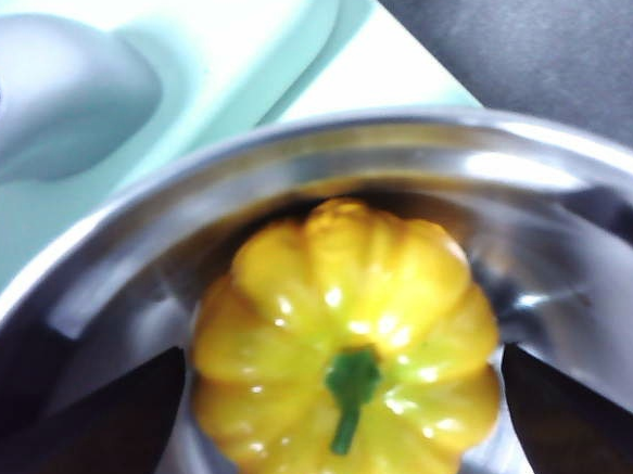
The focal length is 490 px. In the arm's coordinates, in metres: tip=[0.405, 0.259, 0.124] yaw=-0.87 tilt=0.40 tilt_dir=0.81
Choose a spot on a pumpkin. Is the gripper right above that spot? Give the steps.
Pumpkin: pixel (351, 410)
Spot straight below the gripper: (347, 362)
Gap right in the image ≈ 0.002 m
Gap up in the image ≈ -0.006 m
Image right, in the arm's axes = (cos(yaw), sin(yaw)) = (cos(-0.87), sin(-0.87)) = (0.645, -0.764)
Image up, in the arm's axes = (-sin(yaw), cos(yaw)) = (0.764, 0.645)
Move = gap right · image right + gap up · image up = 0.002 · (0.645, -0.764) + (-0.006) · (0.764, 0.645) = (-0.003, -0.005) m
Goal = tip + move = (0.405, 0.259) + (-0.003, -0.005) = (0.402, 0.254) m
Length of the move = √((-0.003)² + (-0.005)²) = 0.006 m
Lined up (within 0.02 m)? 0.006 < 0.02, so yes
